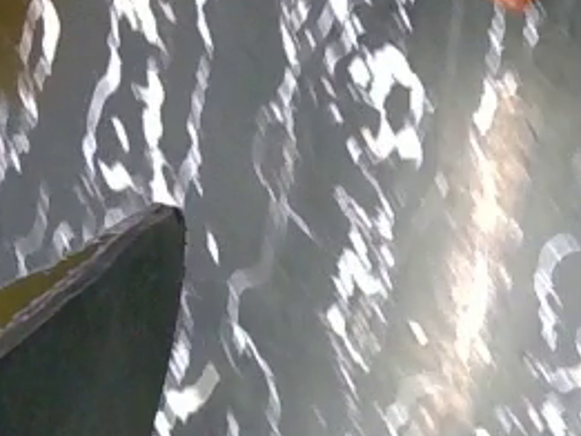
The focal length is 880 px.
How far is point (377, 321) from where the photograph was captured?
0.352 meters

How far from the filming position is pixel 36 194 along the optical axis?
17.73 inches

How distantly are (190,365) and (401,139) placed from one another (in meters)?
0.154

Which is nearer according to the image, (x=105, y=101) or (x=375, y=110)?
(x=375, y=110)

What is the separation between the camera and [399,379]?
0.352 metres

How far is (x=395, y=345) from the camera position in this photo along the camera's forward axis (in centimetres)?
35.0

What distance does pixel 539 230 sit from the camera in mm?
306

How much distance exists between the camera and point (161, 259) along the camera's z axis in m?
0.139

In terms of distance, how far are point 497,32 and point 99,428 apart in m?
0.228

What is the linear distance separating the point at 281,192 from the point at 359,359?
7.5 centimetres

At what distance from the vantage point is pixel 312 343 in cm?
37.3

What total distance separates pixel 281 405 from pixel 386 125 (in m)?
0.134

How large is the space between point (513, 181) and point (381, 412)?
113mm

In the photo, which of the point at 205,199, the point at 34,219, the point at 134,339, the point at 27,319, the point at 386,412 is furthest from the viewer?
the point at 34,219

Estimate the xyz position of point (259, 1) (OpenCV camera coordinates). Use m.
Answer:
(-0.013, -0.089, 0.355)

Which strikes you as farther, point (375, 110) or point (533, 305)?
point (375, 110)

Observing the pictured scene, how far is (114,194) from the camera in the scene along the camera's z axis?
1.380 ft

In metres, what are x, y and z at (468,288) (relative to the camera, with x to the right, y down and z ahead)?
(0.067, 0.026, 0.327)

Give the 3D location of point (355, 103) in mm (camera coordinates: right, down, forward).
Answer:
(25, -45, 338)

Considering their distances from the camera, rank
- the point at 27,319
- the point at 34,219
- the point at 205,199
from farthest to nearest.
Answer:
the point at 34,219, the point at 205,199, the point at 27,319

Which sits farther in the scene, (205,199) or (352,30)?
(205,199)

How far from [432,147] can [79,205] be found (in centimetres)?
19.0

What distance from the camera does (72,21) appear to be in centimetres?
41.5
